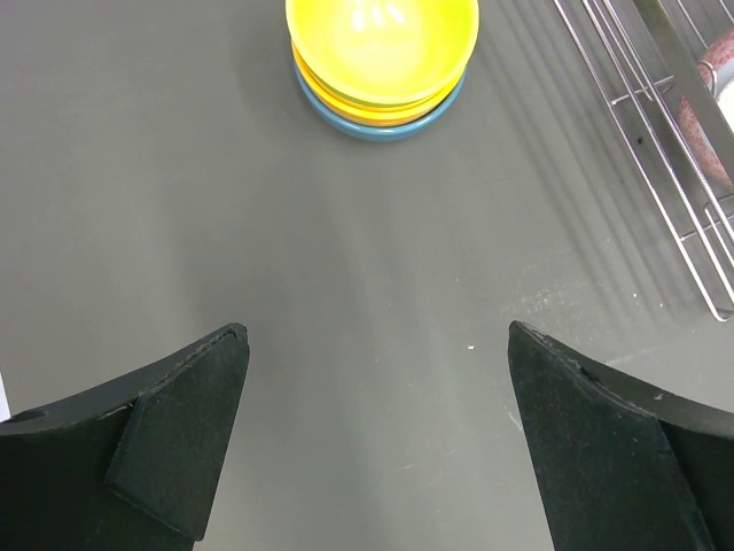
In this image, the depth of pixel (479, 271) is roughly 32 cm.
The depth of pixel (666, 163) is 30 cm.
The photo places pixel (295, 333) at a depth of 31 cm.
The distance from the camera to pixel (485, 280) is 32 cm.
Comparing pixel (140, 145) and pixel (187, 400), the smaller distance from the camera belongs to pixel (187, 400).
